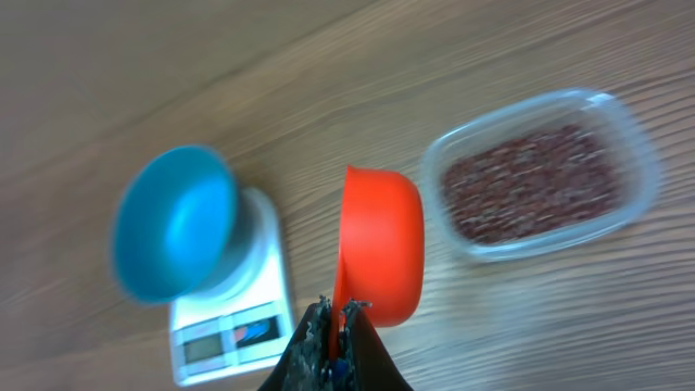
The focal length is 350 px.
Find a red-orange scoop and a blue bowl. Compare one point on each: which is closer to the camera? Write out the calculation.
Red-orange scoop: at (382, 223), depth ≈ 10.8 cm
Blue bowl: at (177, 216), depth ≈ 44.0 cm
Depths: 10.8 < 44.0
Closer to the camera: red-orange scoop
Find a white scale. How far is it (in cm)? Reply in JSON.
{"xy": [230, 319], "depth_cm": 39.3}
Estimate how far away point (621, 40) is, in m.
0.348
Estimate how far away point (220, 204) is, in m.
0.424
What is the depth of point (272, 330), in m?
0.373
